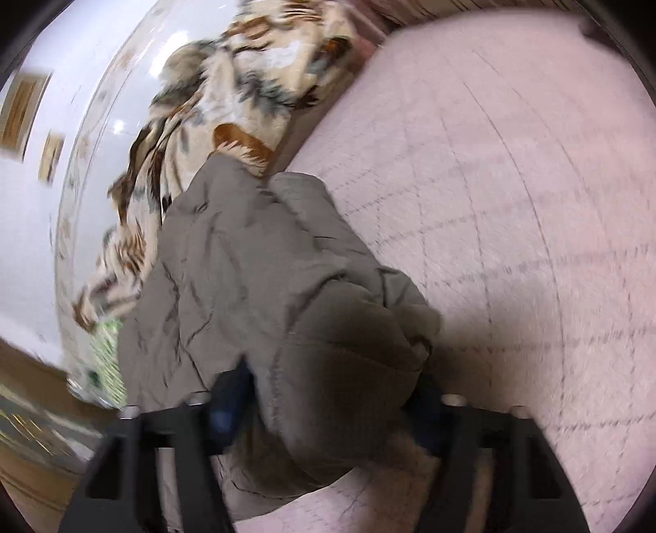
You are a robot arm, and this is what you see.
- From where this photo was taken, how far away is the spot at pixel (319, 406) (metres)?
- I'd estimate 0.072m.
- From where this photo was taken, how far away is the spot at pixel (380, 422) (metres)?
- I'd estimate 0.077m.
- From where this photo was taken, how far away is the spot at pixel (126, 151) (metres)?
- I'd estimate 0.492m.
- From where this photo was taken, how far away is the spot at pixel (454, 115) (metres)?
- I'd estimate 0.137m.
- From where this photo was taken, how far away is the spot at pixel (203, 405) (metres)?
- I'd estimate 0.071m.
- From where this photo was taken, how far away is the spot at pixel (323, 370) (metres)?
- I'd estimate 0.073m.
